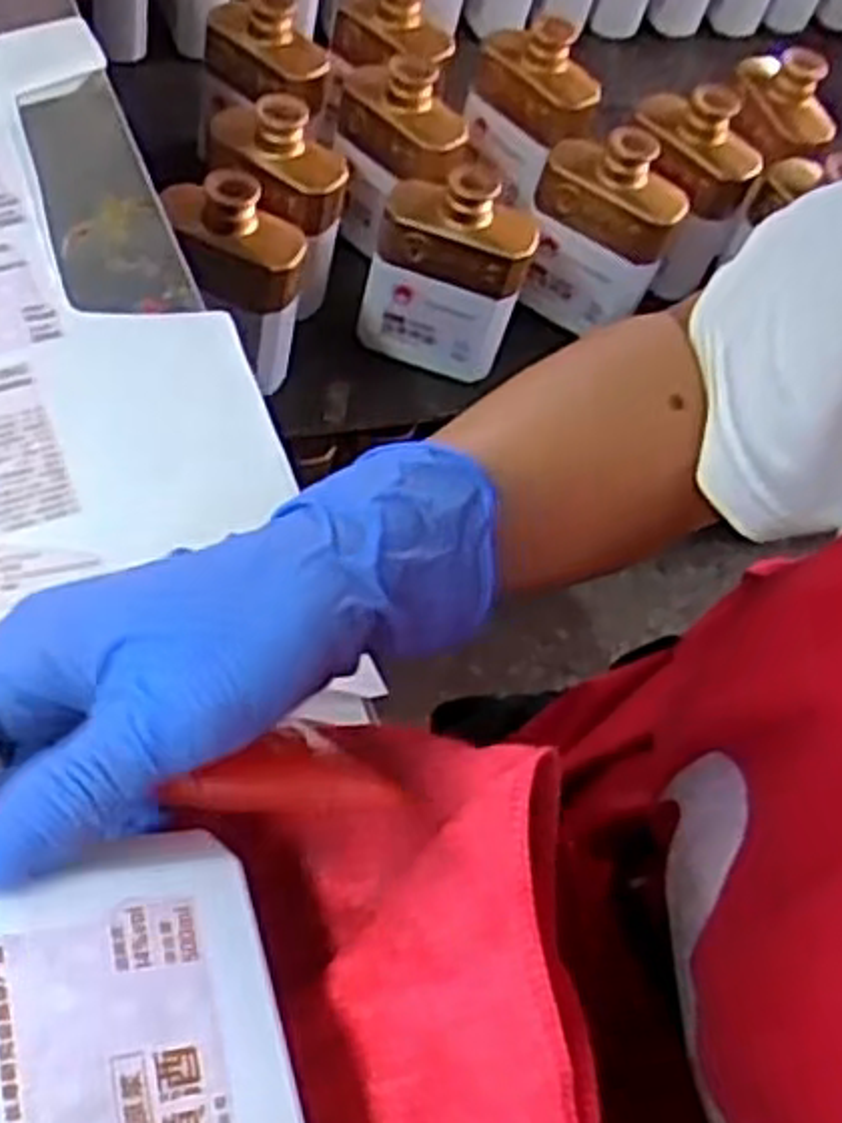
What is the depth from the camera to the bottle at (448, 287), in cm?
89.4
